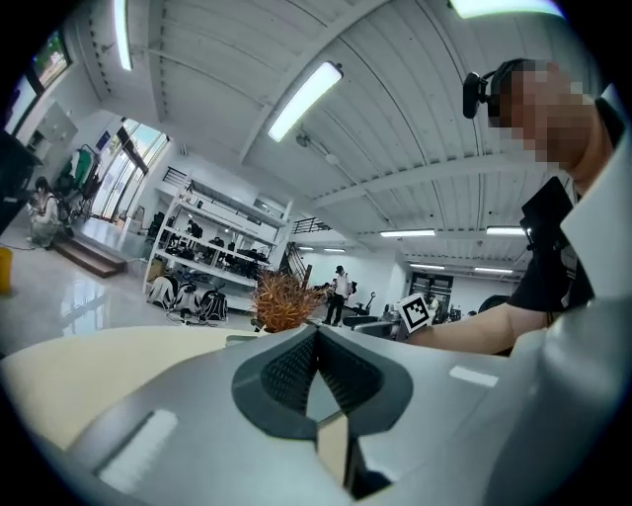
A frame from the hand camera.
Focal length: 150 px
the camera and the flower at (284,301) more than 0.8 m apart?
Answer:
no
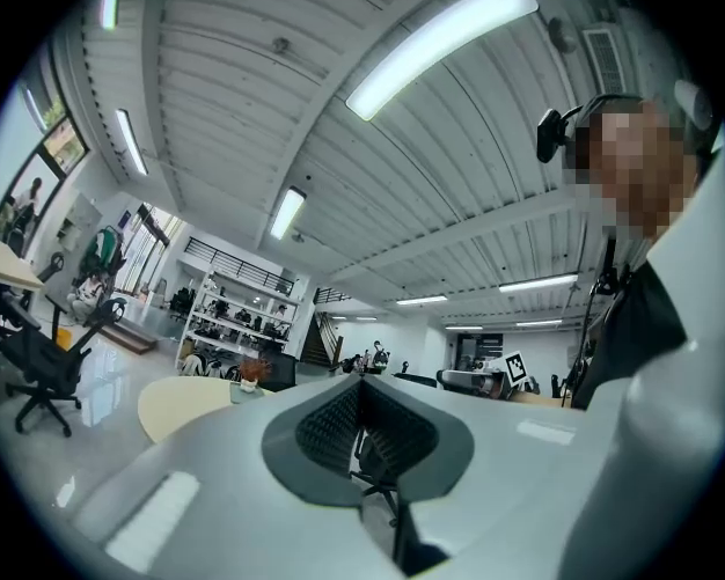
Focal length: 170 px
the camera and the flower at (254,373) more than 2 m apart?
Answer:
no
